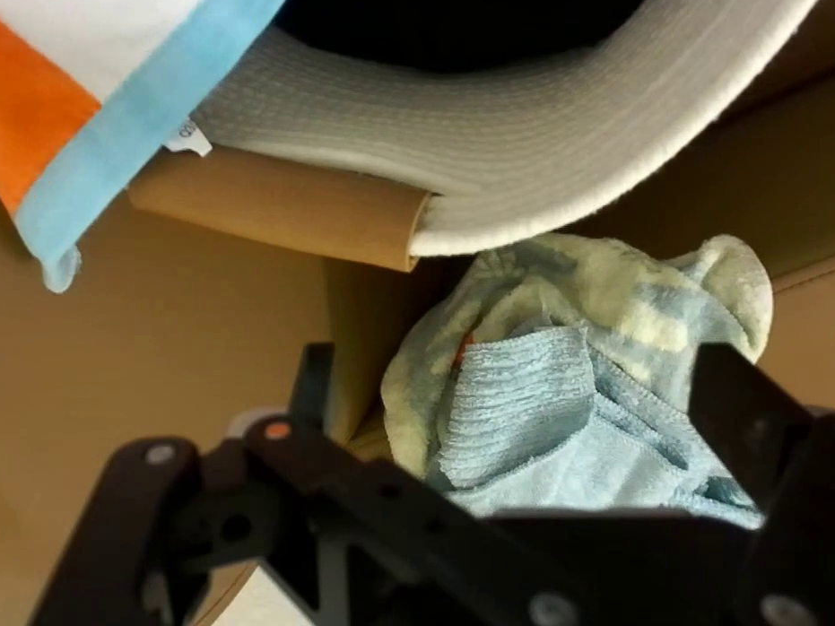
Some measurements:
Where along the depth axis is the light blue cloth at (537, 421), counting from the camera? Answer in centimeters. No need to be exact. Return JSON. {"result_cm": 35}
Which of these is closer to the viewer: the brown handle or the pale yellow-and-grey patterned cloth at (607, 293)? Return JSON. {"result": "brown handle"}
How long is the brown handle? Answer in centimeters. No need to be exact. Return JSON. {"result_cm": 11}
